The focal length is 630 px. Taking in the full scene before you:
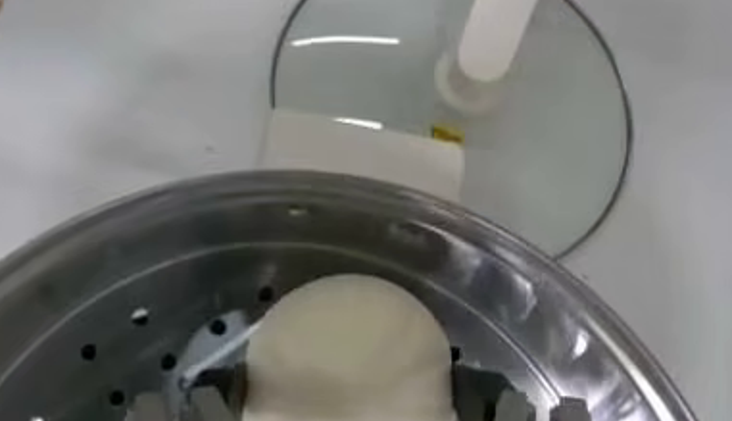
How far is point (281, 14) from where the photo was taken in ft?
1.631

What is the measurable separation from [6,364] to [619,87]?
47.2 cm

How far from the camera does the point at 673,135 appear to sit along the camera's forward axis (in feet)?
1.684

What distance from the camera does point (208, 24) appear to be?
484mm

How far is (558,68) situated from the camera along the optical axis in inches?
20.31

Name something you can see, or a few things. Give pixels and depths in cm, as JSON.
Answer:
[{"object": "steamer wall", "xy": [598, 373], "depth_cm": 22.8}]

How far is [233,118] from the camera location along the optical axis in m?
0.461

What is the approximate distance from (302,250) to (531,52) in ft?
1.082

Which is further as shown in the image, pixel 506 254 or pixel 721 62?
pixel 721 62

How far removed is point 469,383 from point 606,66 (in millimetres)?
390

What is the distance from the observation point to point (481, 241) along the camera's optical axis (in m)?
0.217

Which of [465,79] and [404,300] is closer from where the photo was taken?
[404,300]

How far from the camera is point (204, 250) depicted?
9.84 inches

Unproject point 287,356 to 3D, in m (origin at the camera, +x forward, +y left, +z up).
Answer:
(0.226, 0.029, -0.053)

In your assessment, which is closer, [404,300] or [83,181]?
[404,300]

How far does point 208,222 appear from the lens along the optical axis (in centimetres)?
21.7

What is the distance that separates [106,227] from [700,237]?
1.449ft

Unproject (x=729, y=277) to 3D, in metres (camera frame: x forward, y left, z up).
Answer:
(0.479, -0.265, -0.050)
